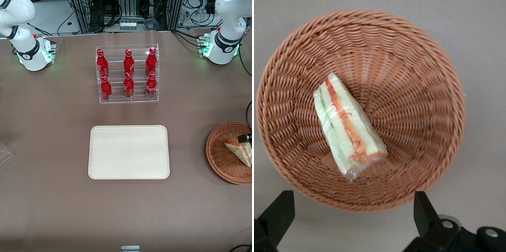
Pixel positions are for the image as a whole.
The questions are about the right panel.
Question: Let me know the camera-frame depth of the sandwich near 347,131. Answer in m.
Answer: 0.233 meters

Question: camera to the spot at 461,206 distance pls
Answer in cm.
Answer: 39.3 centimeters

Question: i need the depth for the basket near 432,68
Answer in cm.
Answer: 27.8 centimeters

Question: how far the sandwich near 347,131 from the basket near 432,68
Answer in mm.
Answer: 144 millimeters

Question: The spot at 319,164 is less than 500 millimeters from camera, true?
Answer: yes

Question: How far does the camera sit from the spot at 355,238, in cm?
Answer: 42.0 centimeters

